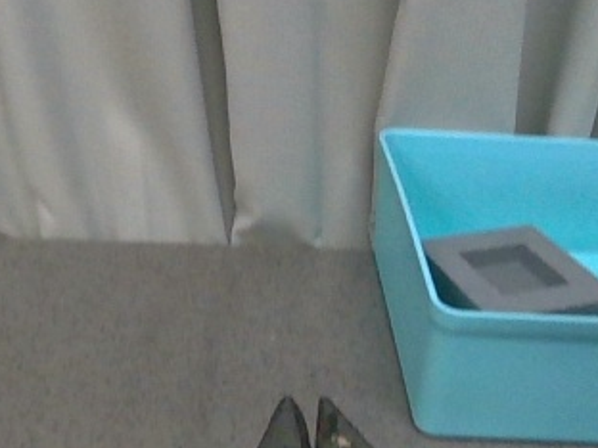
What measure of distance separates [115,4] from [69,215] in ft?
0.592

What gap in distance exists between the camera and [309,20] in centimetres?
55.4

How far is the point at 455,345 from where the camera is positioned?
1.382 ft

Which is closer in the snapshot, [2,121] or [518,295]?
[518,295]

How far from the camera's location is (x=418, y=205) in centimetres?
64.1

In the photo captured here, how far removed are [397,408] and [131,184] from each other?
0.284 meters

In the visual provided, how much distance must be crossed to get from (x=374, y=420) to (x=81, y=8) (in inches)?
13.99

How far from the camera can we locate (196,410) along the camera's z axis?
47.1 cm

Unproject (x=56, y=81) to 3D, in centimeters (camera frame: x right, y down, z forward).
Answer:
(-18.6, -11.0, 58.0)

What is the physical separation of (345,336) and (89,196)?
0.799 feet

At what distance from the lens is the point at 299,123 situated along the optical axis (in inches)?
23.19

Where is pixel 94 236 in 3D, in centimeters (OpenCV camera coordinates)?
(-17.5, 1.1, 64.3)

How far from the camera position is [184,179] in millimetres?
617

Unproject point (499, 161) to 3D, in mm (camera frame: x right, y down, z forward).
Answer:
(157, -48, 628)

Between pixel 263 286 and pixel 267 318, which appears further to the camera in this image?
pixel 263 286

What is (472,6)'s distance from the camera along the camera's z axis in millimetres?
555

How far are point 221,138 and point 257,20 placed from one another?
110mm

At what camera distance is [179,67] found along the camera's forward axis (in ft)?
1.866

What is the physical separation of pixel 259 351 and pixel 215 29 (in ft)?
0.784

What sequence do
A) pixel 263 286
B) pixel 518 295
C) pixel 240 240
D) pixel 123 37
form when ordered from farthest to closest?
pixel 240 240
pixel 263 286
pixel 123 37
pixel 518 295

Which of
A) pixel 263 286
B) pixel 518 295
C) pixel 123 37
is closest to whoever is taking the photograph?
pixel 518 295

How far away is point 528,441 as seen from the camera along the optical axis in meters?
0.475

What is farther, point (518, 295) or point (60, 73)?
point (60, 73)
